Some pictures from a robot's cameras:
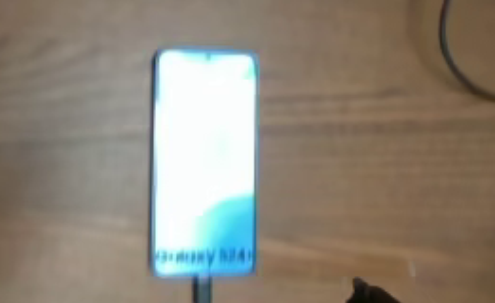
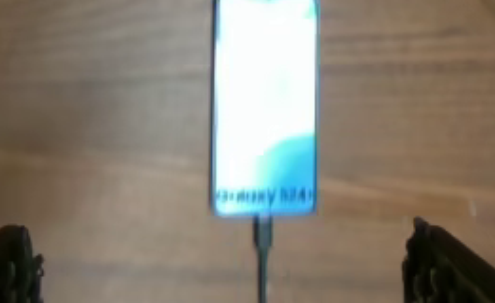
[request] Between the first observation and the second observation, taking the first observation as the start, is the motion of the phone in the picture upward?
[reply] yes
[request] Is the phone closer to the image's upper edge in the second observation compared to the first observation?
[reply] yes
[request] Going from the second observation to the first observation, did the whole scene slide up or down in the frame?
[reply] down
